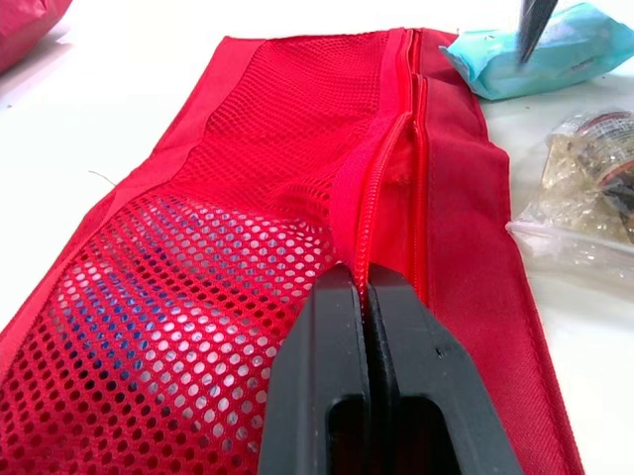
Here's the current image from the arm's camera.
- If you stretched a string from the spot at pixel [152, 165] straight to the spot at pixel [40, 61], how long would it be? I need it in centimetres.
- Just about 26.0cm.
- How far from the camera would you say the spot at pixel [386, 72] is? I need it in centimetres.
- The spot at pixel [386, 72] sits about 21.0cm away.
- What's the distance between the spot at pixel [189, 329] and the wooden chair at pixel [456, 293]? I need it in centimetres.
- I don't see the wooden chair anywhere in the frame.
